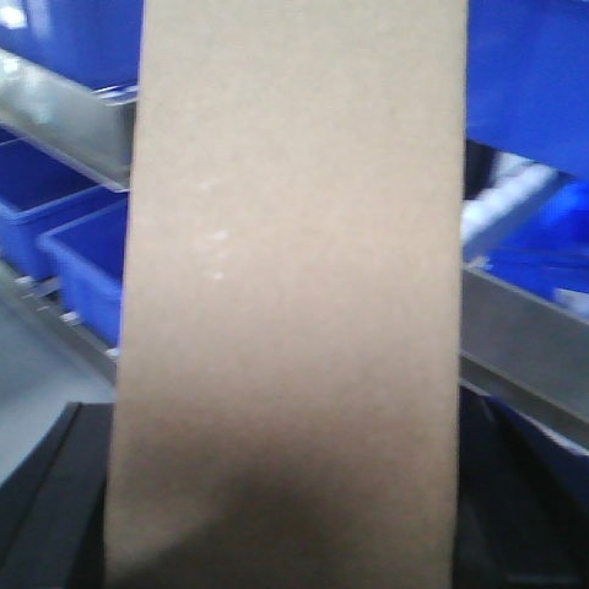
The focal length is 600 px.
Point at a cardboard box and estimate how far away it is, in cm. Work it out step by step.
Position in the image: (286, 295)
Edge pixels: (125, 290), (459, 298)
Apparent size = √((459 − 125)² + (298 − 290)²) = 334 px
Physical size ≈ 4.7 cm
Depth = focal length × physical size / apparent size = 600 × 4.7 / 334 = 8.4 cm
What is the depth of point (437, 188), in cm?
8.6
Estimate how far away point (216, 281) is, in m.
0.086
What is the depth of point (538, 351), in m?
0.456
